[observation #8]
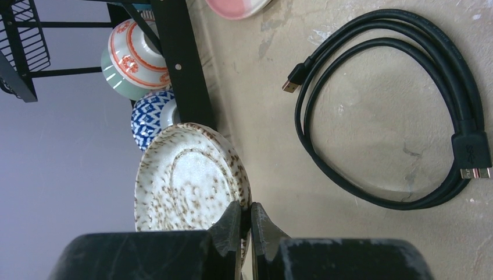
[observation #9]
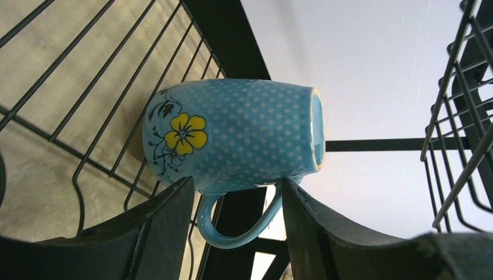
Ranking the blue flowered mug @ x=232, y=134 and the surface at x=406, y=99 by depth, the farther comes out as the surface at x=406, y=99.
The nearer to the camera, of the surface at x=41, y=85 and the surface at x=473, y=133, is the surface at x=41, y=85.
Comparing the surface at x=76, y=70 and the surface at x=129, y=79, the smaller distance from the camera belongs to the surface at x=76, y=70.
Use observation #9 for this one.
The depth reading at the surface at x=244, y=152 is 139 millimetres.
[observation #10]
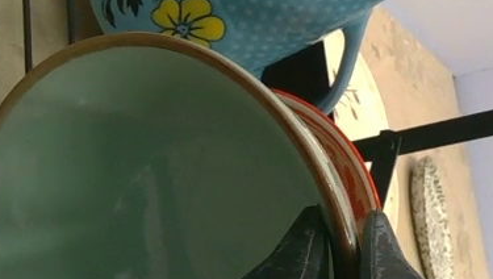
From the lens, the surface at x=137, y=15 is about 227 millimetres away.
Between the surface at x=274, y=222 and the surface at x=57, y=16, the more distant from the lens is the surface at x=57, y=16.
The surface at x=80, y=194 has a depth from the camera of 184 millimetres.
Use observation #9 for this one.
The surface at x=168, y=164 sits 153 millimetres from the camera.
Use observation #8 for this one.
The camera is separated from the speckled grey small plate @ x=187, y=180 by 180 millimetres.
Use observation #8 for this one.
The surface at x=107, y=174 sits 679 millimetres from the camera.
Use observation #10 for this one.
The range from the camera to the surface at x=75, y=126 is 173 millimetres.
